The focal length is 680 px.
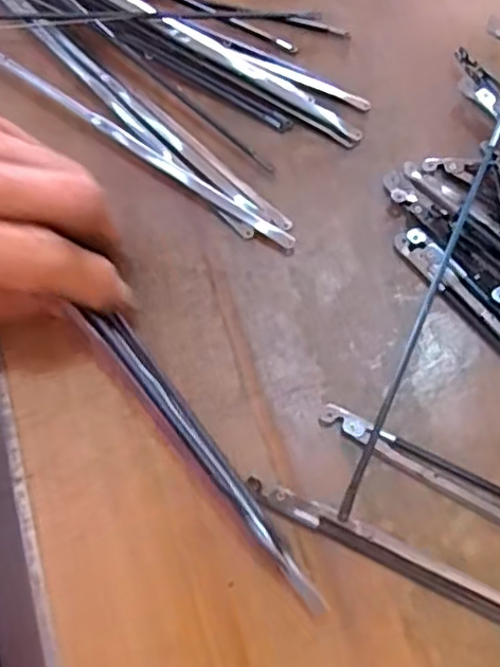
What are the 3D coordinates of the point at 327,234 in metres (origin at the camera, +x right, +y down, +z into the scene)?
(0.032, -0.041, 0.270)

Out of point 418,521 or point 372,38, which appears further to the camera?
point 372,38

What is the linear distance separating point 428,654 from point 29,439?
0.500ft

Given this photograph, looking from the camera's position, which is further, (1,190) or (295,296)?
(295,296)

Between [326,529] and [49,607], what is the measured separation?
0.304ft

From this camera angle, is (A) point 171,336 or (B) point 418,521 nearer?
(B) point 418,521

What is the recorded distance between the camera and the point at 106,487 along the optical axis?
0.26m

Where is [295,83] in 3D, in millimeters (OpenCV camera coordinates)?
(19, -110, 284)

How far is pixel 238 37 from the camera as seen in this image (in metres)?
0.29

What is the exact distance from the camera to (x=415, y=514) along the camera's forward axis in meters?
0.24

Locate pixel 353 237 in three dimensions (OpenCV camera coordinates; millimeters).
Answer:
(42, -40, 269)

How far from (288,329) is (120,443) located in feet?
0.23

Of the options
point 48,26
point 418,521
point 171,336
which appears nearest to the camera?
point 418,521

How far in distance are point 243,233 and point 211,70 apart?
78 millimetres

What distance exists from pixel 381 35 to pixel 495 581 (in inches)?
8.94

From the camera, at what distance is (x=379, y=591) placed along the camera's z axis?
23.6 centimetres

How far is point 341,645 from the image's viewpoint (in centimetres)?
23.4

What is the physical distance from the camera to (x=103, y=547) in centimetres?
25.3

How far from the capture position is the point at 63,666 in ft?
0.81

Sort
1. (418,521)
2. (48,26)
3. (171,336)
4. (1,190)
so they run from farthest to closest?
(48,26)
(171,336)
(418,521)
(1,190)

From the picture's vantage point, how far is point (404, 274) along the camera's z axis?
26.2 cm

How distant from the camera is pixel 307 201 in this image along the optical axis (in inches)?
10.75

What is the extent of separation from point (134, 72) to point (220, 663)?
8.94 inches
